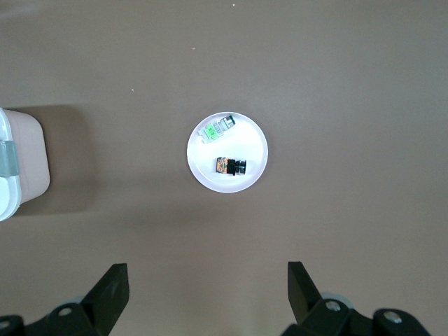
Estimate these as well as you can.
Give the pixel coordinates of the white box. (21, 160)
